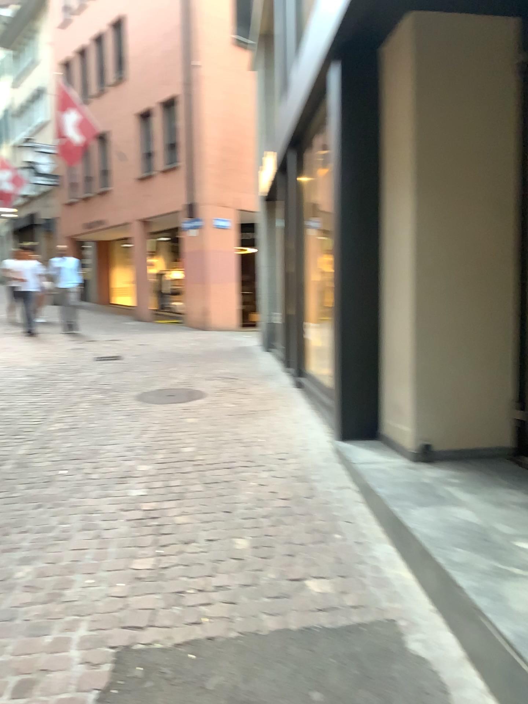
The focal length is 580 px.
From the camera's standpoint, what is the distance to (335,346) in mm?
4062

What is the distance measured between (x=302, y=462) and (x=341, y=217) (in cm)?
167

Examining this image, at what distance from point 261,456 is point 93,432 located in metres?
1.51

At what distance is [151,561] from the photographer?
257 cm

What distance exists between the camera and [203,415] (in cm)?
497

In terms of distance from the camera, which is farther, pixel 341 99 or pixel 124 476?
pixel 341 99

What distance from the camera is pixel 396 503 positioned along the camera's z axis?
2760mm

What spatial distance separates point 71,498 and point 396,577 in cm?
189

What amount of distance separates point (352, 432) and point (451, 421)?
778mm

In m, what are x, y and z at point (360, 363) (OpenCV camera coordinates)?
(0.67, 0.13, 3.99)

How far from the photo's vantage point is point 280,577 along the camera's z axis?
95.0 inches

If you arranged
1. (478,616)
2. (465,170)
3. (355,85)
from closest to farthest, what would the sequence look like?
1. (478,616)
2. (465,170)
3. (355,85)

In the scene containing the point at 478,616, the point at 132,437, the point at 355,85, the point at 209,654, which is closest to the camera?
the point at 478,616

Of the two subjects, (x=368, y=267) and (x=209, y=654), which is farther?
(x=368, y=267)

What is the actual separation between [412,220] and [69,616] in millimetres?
2702

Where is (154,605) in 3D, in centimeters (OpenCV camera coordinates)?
(-42, 101, 224)

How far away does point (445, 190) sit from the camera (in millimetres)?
3420

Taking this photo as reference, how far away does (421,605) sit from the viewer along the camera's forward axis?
7.14 ft

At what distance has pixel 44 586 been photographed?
2.40 meters

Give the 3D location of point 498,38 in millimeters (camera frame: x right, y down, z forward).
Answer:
(1369, -1782, 3385)

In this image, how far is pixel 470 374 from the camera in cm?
350

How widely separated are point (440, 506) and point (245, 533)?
932mm
